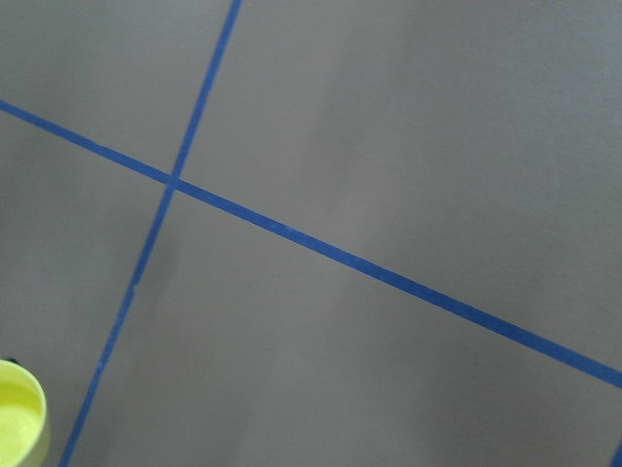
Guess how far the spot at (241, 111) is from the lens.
392 millimetres

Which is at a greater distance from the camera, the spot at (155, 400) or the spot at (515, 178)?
The spot at (155, 400)

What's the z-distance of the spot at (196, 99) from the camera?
407 millimetres

